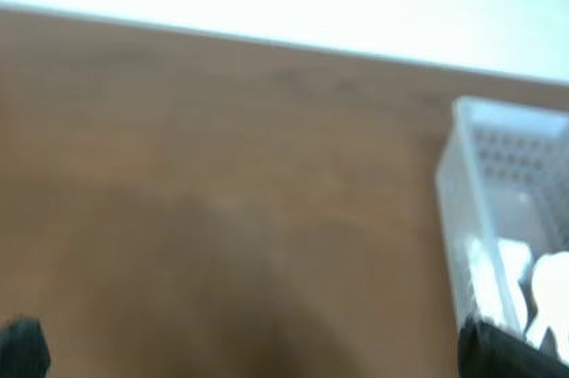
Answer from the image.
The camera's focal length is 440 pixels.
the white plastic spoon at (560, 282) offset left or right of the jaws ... 25.1 centimeters to the right
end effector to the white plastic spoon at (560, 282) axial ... 21.1 centimeters
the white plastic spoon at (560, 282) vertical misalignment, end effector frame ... 15.0 centimeters down
